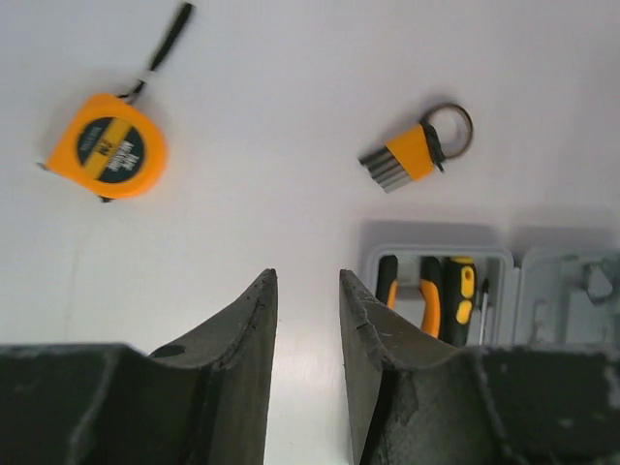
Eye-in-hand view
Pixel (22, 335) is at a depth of 25 cm.
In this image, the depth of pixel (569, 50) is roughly 31 cm.
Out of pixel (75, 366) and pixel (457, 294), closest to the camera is pixel (75, 366).
